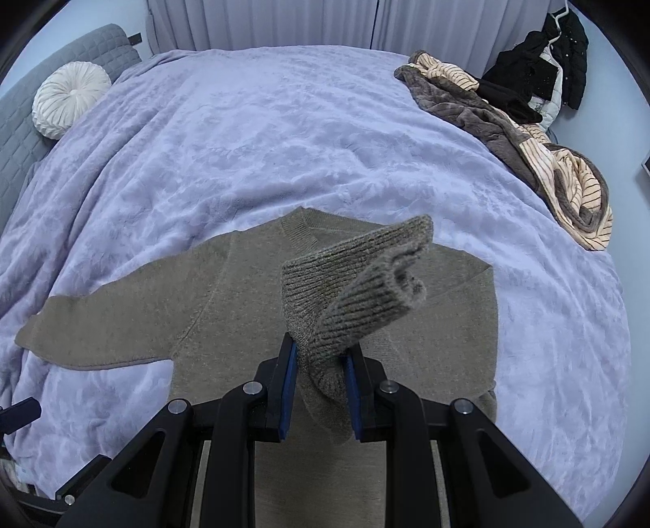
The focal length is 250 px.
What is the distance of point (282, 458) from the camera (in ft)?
0.688

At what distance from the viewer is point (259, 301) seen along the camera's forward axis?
0.928 feet

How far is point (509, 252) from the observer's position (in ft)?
1.038

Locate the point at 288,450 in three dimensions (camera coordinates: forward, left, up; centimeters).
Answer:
(21.4, 3.2, -18.2)

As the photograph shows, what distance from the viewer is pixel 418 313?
28.3 cm

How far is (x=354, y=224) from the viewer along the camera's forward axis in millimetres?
328

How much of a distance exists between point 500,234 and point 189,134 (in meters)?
0.647

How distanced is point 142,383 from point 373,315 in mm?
309

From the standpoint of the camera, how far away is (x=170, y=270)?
0.299 metres

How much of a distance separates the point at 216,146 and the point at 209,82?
456 mm

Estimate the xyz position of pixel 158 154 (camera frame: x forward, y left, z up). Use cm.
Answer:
(39.8, 33.8, 25.9)

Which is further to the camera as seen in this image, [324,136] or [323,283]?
[324,136]

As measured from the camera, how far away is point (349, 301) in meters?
0.093

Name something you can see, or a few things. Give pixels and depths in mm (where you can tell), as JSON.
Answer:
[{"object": "bed", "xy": [252, 134], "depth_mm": 435}, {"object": "round cushion", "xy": [68, 97]}]

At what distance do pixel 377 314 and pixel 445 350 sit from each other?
0.233 metres

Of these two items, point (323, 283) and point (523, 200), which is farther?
point (523, 200)

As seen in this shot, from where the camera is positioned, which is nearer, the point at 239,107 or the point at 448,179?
the point at 448,179

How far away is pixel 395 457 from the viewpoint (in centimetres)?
4.6
